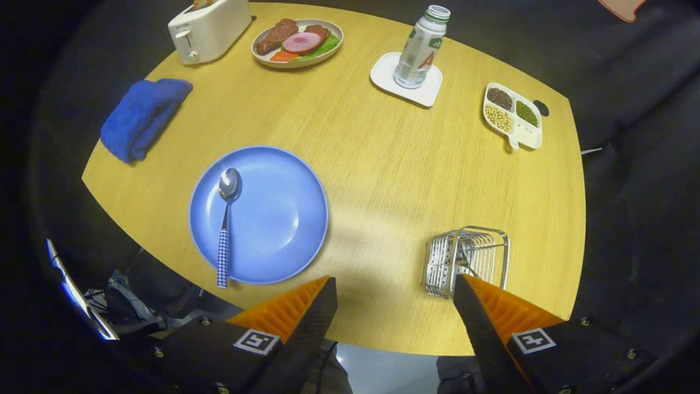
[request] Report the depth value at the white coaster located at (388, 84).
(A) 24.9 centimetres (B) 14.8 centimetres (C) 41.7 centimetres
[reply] C
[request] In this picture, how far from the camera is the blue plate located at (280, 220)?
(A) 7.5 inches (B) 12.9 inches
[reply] B
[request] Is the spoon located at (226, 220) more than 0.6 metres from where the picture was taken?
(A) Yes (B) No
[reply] B
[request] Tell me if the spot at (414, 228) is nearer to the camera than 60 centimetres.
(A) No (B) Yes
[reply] B
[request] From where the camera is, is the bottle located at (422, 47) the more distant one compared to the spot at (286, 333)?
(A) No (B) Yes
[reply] B
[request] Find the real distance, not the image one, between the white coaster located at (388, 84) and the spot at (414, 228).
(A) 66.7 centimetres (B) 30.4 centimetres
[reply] B
